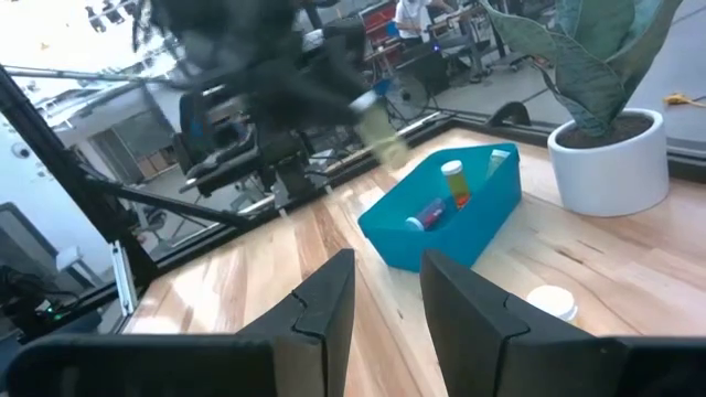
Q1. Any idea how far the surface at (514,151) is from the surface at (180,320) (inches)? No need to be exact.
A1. approx. 21in

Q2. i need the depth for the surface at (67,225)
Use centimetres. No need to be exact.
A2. approx. 320cm

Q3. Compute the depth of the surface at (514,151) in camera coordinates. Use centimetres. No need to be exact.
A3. approx. 40cm

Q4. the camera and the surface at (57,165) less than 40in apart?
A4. yes

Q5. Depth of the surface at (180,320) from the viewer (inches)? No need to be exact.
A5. approx. 21in

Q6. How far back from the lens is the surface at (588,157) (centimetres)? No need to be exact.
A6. approx. 33cm

